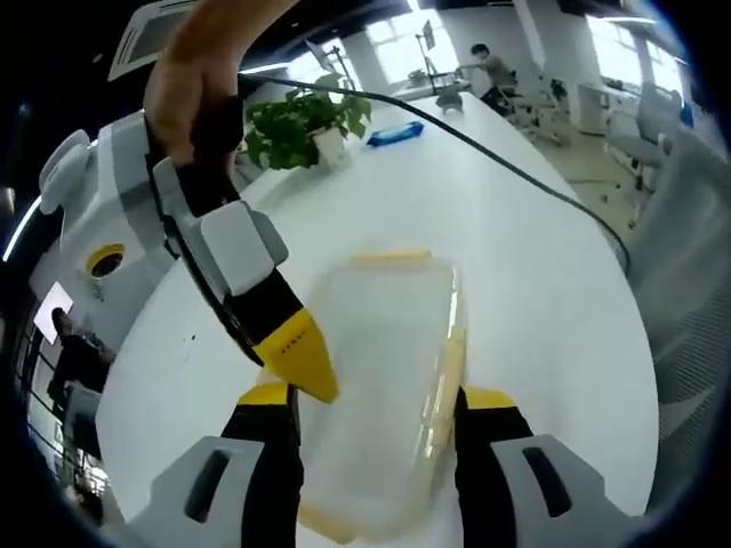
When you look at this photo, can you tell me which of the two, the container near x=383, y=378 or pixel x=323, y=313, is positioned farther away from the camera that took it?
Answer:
pixel x=323, y=313
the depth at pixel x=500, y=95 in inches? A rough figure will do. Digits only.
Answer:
80
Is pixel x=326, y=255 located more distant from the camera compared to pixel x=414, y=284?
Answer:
Yep.
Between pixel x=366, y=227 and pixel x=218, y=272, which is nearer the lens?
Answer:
pixel x=218, y=272
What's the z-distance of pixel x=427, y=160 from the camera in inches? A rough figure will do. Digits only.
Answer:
18
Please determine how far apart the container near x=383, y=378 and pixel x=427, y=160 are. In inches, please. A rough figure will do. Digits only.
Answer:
18
